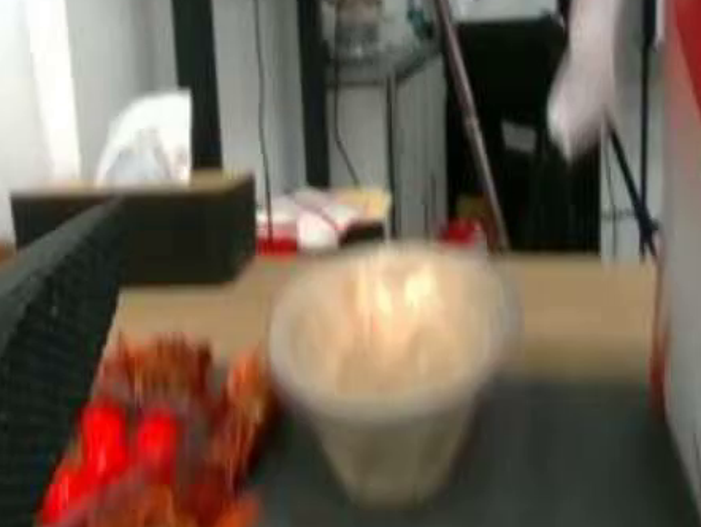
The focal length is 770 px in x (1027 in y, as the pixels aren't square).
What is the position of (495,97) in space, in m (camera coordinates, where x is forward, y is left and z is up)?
(2.763, -0.528, 0.454)

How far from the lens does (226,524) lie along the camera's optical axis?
40.0cm

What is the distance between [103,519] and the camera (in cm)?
39.2

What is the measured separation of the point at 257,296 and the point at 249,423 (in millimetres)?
288

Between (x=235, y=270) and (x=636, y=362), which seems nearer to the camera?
(x=636, y=362)

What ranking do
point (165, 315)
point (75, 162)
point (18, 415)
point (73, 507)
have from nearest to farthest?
1. point (18, 415)
2. point (73, 507)
3. point (165, 315)
4. point (75, 162)

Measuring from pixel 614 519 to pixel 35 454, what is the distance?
365 mm

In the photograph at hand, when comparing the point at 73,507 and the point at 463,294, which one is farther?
the point at 463,294

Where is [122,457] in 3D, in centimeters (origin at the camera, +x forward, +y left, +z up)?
(44.8, 12.9, -8.2)

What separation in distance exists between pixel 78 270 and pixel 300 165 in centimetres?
142.3

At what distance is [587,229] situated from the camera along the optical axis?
2.56m

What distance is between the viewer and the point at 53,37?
0.86 metres

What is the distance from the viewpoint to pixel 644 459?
446 millimetres

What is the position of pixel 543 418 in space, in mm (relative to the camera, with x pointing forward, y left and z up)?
(500, -125, -75)

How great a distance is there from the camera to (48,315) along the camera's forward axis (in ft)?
0.32

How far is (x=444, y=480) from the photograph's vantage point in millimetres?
448

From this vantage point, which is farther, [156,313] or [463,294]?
[156,313]

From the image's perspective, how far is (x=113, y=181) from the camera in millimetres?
818

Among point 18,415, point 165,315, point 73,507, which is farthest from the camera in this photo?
point 165,315

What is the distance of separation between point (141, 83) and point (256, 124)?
26.5 cm

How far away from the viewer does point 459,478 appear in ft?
1.47

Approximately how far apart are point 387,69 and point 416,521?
152.7cm

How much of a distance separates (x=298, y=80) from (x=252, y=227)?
0.69 m
